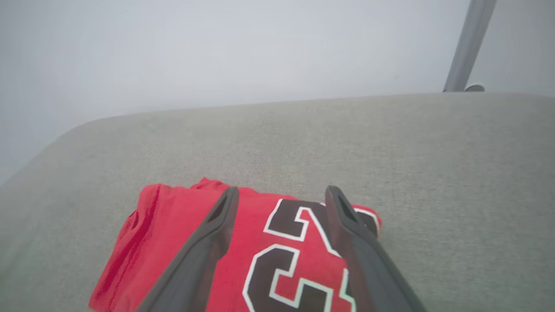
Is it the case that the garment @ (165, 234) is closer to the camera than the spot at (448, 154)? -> Yes.
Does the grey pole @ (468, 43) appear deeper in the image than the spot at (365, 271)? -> Yes.
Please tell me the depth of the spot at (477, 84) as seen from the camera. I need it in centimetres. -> Roughly 52.0 cm.
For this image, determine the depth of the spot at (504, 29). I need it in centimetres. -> Roughly 42.8 cm.
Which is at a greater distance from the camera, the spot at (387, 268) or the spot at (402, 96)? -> The spot at (402, 96).
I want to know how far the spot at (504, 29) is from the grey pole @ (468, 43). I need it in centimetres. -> Roughly 8.2 cm.
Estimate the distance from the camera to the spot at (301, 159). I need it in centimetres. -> Roughly 26.5 cm.
